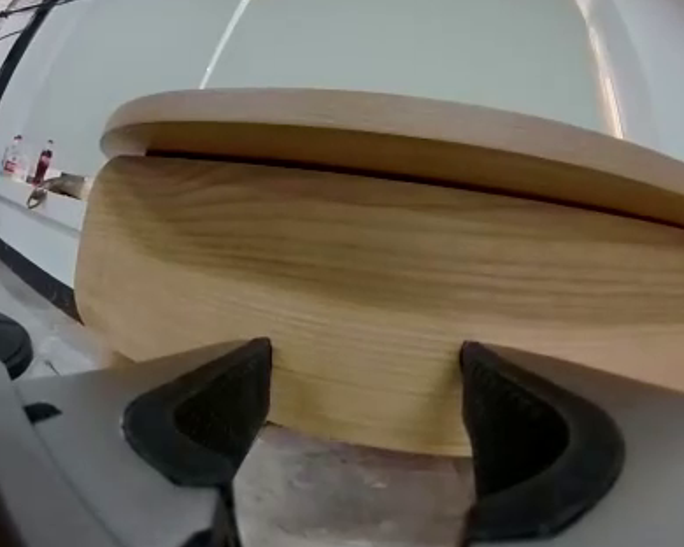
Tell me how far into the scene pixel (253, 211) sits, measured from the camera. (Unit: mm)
118 mm
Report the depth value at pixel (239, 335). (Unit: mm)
123 mm
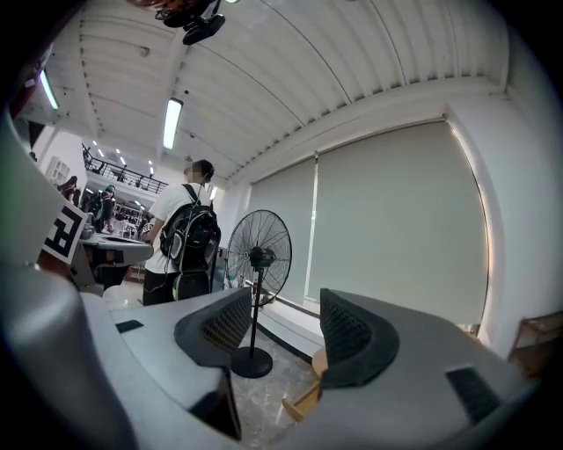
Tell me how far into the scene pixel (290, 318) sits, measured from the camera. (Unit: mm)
1274 mm
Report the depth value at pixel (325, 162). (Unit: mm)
1691 mm
